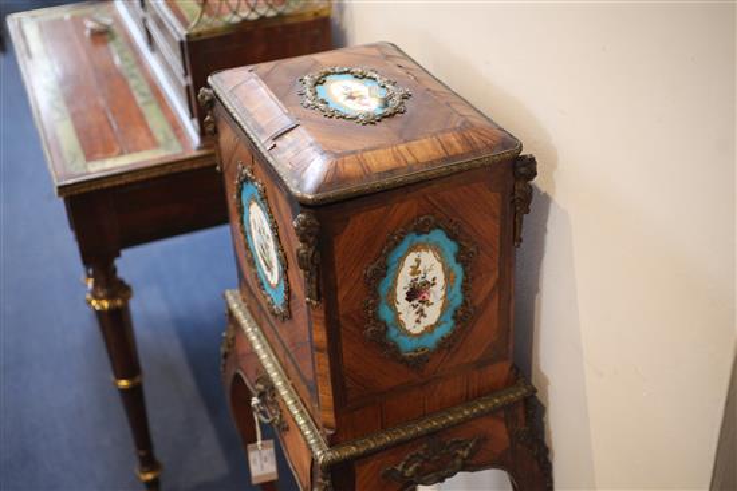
Can you estimate how long the turquoise bordered plaque @ (261,241) is?
A. 0.5 ft
B. 0.7 ft
-> B
Work out how long the cabinet front panel @ (267,261) is.
A. 0.7 ft
B. 2.2 ft
C. 1.3 ft
D. 3.8 ft
-> C
Measure the straight-line distance from the turquoise bordered plaque @ (261,241) to the cabinet side panel @ (464,339).
A. 0.6 ft
B. 1.5 ft
C. 0.9 ft
-> C
Which is of larger size, the cabinet side panel @ (464,339) or the white label tag @ (261,462)?
A. the cabinet side panel
B. the white label tag
-> A
Determine whether the white label tag @ (261,462) is narrower than 0.24 ft.
A. Yes
B. No
-> A
